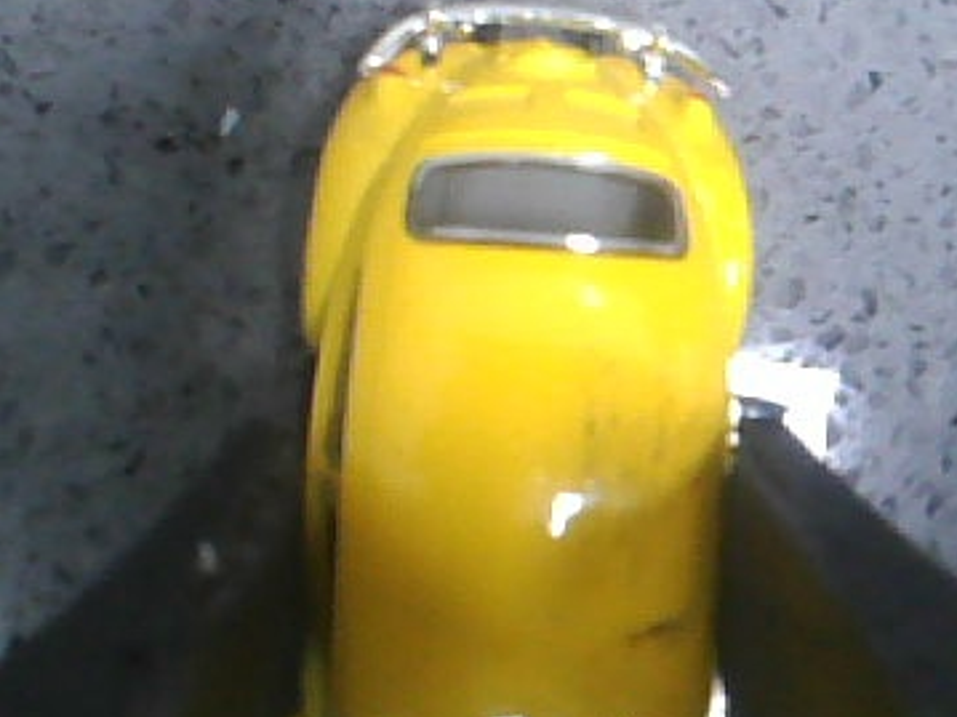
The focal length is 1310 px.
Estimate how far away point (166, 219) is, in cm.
14.5
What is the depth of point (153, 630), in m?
0.078
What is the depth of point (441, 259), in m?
0.112
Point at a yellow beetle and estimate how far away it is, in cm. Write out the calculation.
Position in the image: (529, 275)
Edges: (308, 452), (729, 461)
Apparent span = √((729 - 308)² + (461 - 452)²) = 421 px
Physical span ≈ 3.5 cm
Distance = focal length × physical span / apparent span = 1310 × 3.5 / 421 = 10.9 cm
